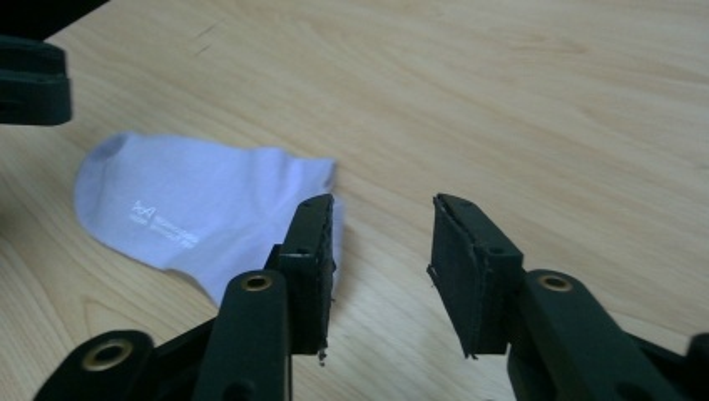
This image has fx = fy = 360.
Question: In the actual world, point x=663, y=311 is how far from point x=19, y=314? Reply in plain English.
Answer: The distance from point x=663, y=311 to point x=19, y=314 is 28.7 centimeters.

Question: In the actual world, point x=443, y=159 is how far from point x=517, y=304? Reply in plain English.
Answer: The distance from point x=443, y=159 to point x=517, y=304 is 13.0 centimeters.

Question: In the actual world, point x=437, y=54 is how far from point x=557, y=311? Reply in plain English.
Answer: The distance from point x=437, y=54 to point x=557, y=311 is 21.5 centimeters.

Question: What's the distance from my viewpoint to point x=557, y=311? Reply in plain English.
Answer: In this image, the depth of point x=557, y=311 is roughly 5.9 centimeters.

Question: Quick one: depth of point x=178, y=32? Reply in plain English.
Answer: The estimated depth of point x=178, y=32 from the camera is 30.8 centimeters.

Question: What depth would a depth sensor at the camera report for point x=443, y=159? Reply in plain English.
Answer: Looking through the camera, point x=443, y=159 is about 19.2 centimeters away.

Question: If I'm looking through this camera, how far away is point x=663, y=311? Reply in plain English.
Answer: The depth of point x=663, y=311 is 13.7 centimeters.

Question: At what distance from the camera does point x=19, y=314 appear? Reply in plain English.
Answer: From where the picture was taken, point x=19, y=314 is about 18.0 centimeters away.

